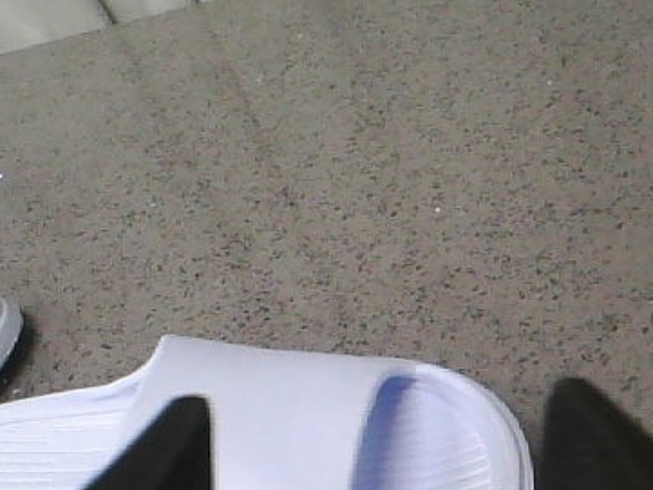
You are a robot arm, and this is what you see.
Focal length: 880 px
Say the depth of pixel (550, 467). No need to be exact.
Depth: 11cm.
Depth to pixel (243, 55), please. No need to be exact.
58cm, roughly.
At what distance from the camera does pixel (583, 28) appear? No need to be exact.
The depth is 46cm.
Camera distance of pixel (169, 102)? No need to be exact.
Approximately 56cm.
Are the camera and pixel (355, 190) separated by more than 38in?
no
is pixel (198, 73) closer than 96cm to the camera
yes
